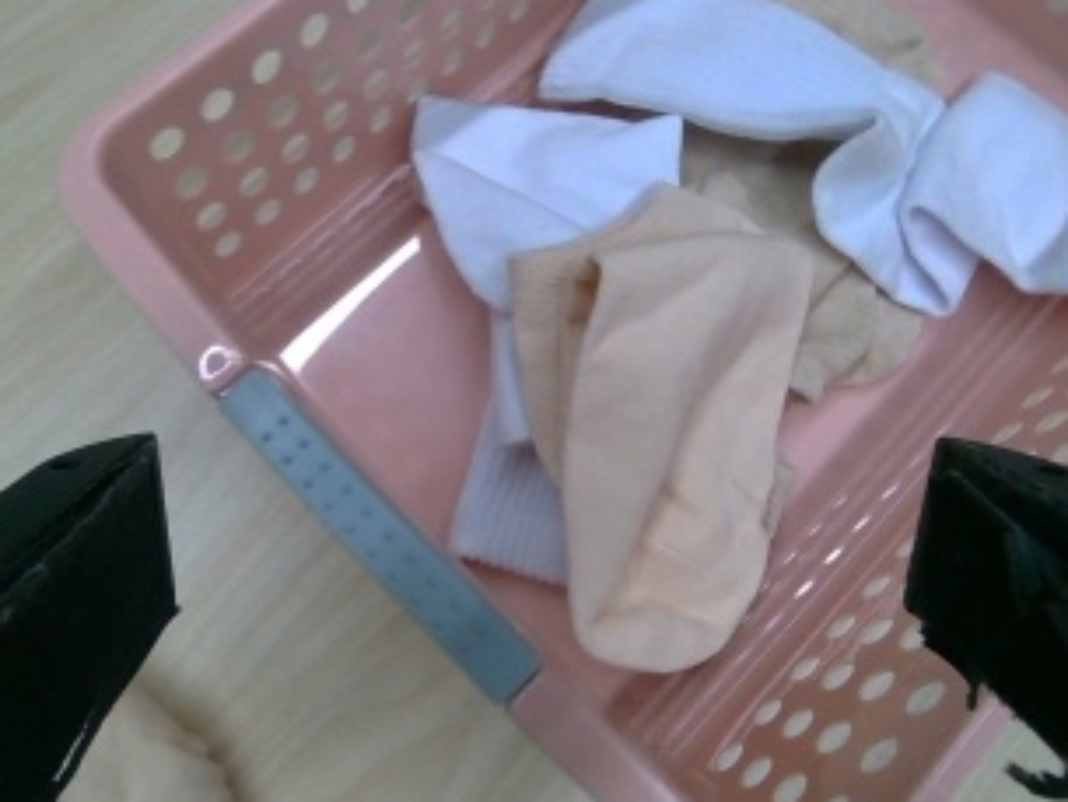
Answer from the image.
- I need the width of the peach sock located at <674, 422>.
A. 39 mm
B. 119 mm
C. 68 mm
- C
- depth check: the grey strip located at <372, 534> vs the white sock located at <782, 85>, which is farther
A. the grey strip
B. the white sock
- B
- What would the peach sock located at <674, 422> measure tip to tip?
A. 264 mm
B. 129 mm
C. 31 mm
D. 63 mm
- B
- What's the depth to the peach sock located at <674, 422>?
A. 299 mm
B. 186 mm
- B
